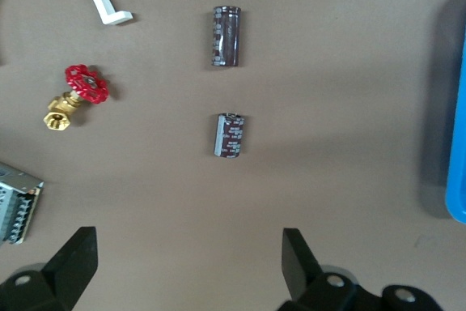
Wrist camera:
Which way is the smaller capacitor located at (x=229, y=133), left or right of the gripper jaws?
right

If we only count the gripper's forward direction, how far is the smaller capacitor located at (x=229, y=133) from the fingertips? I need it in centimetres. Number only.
18.8

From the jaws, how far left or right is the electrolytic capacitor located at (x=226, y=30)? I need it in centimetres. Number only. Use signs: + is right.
2.7

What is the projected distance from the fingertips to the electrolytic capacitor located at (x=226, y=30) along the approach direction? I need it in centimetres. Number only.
17.4

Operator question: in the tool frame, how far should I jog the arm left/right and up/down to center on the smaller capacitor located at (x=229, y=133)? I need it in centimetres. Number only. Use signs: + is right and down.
[3.2, -3.9]

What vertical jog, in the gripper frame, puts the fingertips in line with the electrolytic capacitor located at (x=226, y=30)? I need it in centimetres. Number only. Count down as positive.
-14.7

